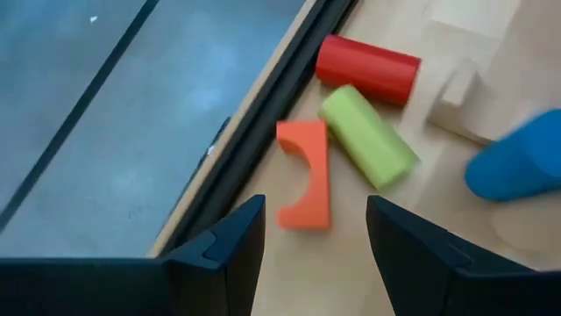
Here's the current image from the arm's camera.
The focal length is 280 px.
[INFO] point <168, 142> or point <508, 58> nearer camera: point <508, 58>
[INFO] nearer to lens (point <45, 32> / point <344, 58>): point <344, 58>
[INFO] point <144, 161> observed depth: 1.161 metres
